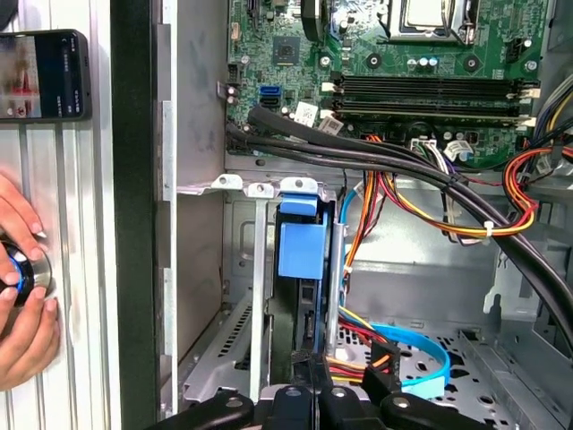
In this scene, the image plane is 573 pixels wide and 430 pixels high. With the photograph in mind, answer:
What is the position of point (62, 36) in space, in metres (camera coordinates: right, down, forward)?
(-0.200, -0.163, 0.312)

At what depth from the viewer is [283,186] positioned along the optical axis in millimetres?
163

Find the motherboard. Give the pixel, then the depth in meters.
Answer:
(403, 63), 0.278 meters

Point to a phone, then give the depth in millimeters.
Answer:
(40, 75), 320 millimeters

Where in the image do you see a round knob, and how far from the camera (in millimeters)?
[22,273], 342 millimeters

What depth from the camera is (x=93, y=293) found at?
36.2cm

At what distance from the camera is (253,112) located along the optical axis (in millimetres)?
241

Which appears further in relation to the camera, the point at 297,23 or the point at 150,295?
the point at 297,23

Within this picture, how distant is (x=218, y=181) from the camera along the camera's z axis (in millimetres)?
166

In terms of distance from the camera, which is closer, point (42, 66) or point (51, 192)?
point (42, 66)

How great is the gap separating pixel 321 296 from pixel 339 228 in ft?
0.116

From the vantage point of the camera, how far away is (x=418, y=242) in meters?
0.314

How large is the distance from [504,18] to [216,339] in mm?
322

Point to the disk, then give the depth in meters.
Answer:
(300, 296), 0.176 meters

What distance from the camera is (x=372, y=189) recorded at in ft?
0.793

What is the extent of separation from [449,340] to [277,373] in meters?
0.192

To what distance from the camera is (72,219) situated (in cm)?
35.2

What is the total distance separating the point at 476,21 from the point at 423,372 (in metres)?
0.266

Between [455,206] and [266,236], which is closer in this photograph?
[266,236]

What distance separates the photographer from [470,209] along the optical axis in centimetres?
22.5

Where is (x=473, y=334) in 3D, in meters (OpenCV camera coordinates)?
(0.167, 0.103, 0.314)
